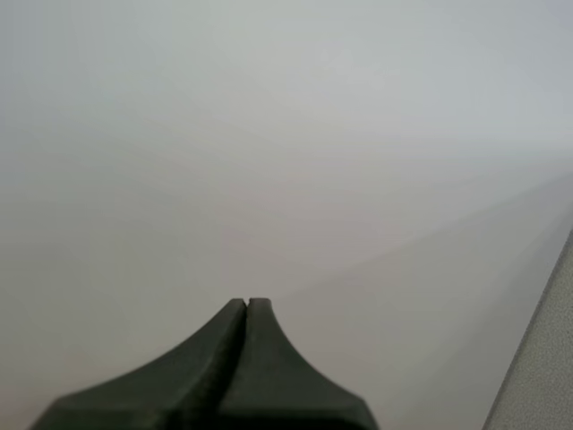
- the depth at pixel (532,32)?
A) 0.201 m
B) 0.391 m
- B) 0.391 m
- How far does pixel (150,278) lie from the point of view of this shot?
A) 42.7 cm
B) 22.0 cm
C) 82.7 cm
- A) 42.7 cm
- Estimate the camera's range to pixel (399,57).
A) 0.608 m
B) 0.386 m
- B) 0.386 m
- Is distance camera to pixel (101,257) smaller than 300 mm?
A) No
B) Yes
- A) No
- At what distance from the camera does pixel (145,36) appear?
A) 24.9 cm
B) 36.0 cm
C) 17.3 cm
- B) 36.0 cm
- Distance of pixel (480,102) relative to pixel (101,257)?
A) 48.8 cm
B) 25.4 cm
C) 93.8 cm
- A) 48.8 cm
